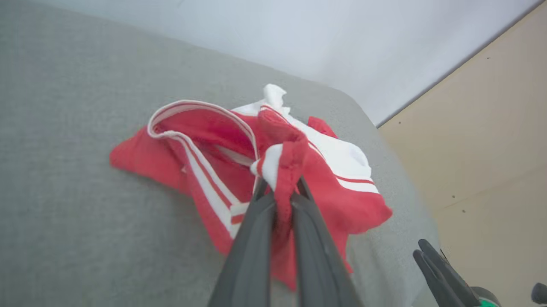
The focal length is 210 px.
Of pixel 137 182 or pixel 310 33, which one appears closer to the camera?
pixel 137 182

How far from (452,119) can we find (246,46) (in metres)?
0.831

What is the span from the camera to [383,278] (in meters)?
0.297

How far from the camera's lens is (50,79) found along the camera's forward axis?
174 millimetres

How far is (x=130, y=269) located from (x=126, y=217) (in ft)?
0.123

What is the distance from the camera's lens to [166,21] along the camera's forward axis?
1.399 ft

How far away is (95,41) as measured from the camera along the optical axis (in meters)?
0.233

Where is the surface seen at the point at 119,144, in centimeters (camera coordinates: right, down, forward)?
(-13.3, -1.6, 17.6)

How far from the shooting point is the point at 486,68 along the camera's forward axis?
2.318 feet

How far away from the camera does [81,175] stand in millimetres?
149

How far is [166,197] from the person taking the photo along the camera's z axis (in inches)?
6.93

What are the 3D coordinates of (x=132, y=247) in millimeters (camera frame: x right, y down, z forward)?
(-101, 61, 145)

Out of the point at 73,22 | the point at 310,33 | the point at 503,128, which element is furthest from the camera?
the point at 503,128

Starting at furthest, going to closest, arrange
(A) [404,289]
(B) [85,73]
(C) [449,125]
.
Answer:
(C) [449,125] > (A) [404,289] > (B) [85,73]

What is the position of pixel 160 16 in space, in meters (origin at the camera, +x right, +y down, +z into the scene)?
(-0.235, -0.304, 0.415)

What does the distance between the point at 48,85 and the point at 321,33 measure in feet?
2.068

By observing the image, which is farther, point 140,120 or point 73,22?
point 73,22

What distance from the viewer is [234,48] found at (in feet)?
1.757

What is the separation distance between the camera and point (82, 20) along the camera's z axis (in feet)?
0.800

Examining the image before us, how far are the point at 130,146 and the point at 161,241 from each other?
84 millimetres

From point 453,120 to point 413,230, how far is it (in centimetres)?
64.5
